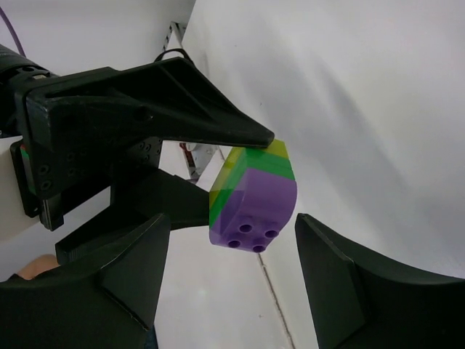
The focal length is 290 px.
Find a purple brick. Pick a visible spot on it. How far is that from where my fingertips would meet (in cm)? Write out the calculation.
Where the fingertips would meet: at (232, 219), depth ≈ 14.9 cm
Purple brick: at (259, 209), depth ≈ 15.8 cm
Ahead = object depth − fingertip depth = 15.8 − 14.9 = 0.9 cm
Right of the fingertips ≈ 1.4 cm
Down from the fingertips ≈ -0.5 cm
Total distance = √(ahead² + right² + down²) = √(0.9² + 1.4² + (-0.5)²) = 1.7 cm
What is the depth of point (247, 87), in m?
0.460
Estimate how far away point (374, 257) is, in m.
0.086
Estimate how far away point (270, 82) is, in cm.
41.2
